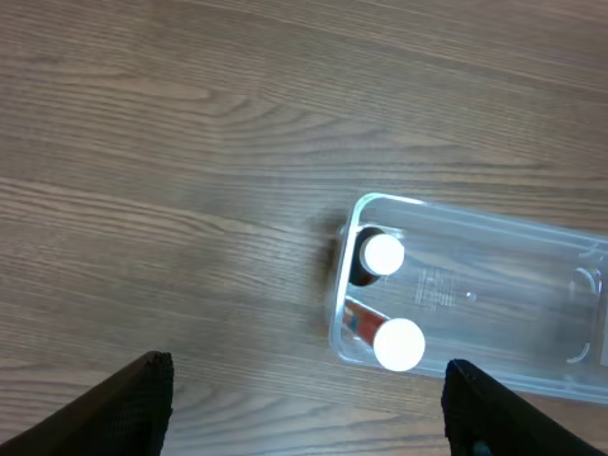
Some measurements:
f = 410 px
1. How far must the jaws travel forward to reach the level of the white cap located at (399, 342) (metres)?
0.137 metres
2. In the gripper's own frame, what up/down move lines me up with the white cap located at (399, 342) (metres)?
0.112 metres down
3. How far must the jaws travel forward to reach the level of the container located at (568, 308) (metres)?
0.285 metres
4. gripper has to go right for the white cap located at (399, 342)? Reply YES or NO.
YES
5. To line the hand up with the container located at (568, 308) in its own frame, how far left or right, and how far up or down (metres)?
0.279 metres to the right and 0.196 metres down
